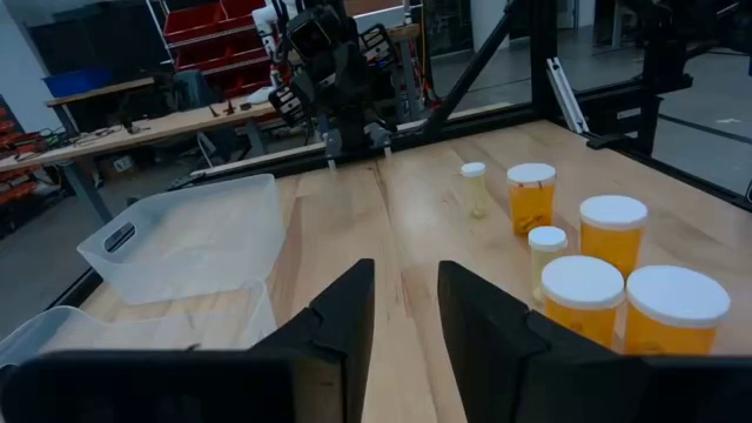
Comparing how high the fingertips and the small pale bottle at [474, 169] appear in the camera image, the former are lower.
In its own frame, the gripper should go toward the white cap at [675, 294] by 15.4 centimeters to the right and 5.7 centimeters down.
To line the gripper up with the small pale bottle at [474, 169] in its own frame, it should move 9.6 centimeters to the right and 4.3 centimeters down.
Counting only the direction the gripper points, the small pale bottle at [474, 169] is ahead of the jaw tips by 32.6 centimeters.
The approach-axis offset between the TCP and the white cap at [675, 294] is 8.6 centimeters.
